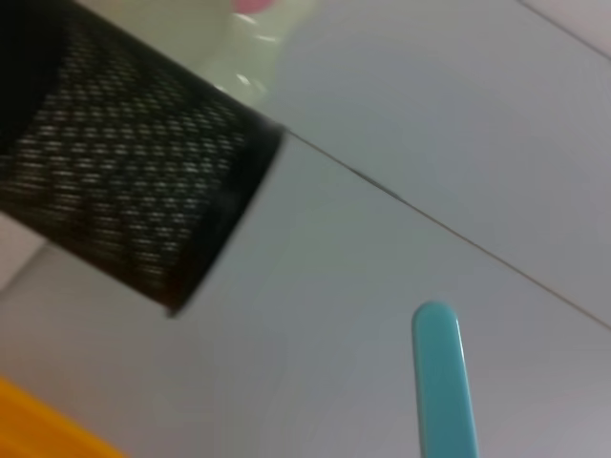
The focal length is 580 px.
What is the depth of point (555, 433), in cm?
44.7
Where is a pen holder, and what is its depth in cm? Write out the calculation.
Position in the image: (123, 181)
Edges: (43, 236), (156, 51)
Apparent size = √((156 − 43)² + (236 − 51)²) = 217 px
True size ≈ 7.4 cm
Depth = focal length × true size ÷ apparent size = 580 × 7.4 ÷ 217 = 19.8 cm
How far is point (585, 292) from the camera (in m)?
0.54
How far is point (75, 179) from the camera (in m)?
0.19
